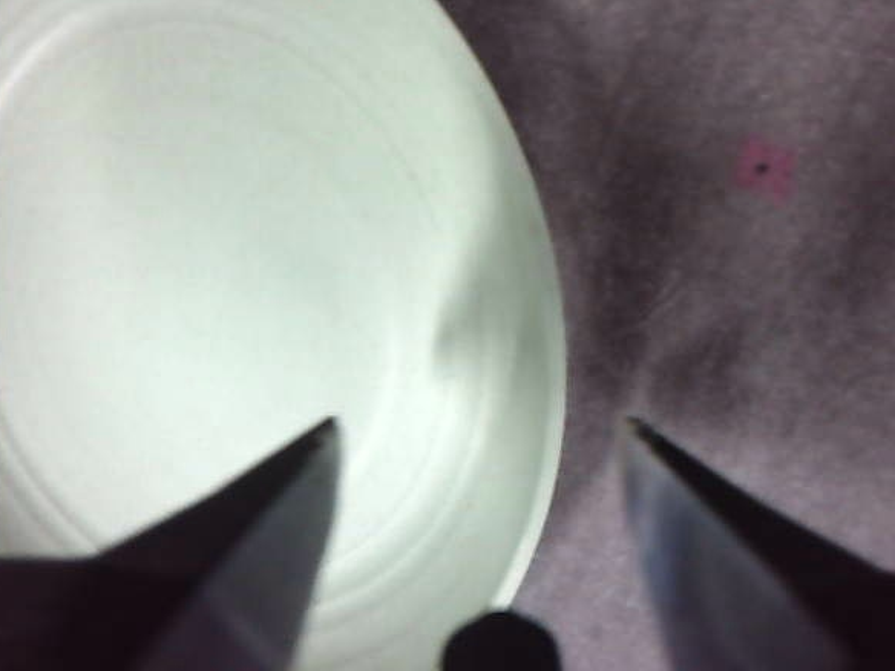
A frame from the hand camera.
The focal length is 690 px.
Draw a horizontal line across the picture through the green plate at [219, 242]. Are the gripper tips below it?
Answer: Yes.
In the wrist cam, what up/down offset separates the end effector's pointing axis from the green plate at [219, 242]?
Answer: Jog 2.4 cm up.
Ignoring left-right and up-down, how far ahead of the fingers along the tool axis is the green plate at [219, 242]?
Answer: Around 6.0 cm to go.
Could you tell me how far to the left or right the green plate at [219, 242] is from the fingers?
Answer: Roughly 6.8 cm to the left.
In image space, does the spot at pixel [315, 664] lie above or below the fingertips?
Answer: In the image, the spot at pixel [315, 664] is below the fingertips.
